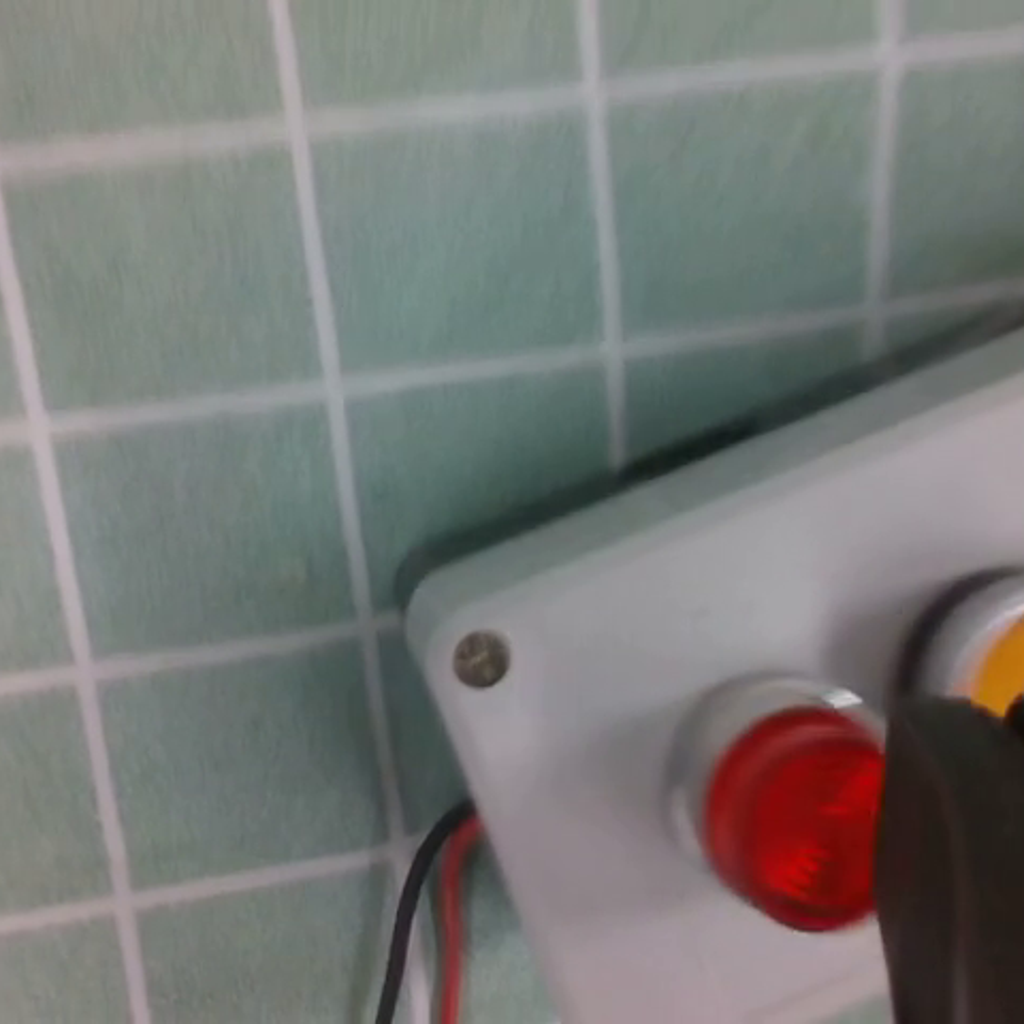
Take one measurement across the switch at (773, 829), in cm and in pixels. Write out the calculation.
True size ≈ 2.8 cm
Edge pixels: (767, 915), (784, 677)
Size in pixels = sqrt((784 - 767)^2 + (915 - 677)^2) = 239 px
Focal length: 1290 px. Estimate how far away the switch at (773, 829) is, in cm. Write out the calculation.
Distance from the camera = focal length * true size / size in pixels = 1290 * 2.8 / 239 = 15.1 cm
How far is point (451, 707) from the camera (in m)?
0.160
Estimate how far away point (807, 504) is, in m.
0.160
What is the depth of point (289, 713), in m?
0.220
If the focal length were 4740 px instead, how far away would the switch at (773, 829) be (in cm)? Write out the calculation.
Distance from the camera = focal length * true size / size in pixels = 4740 * 2.8 / 239 = 55.5 cm
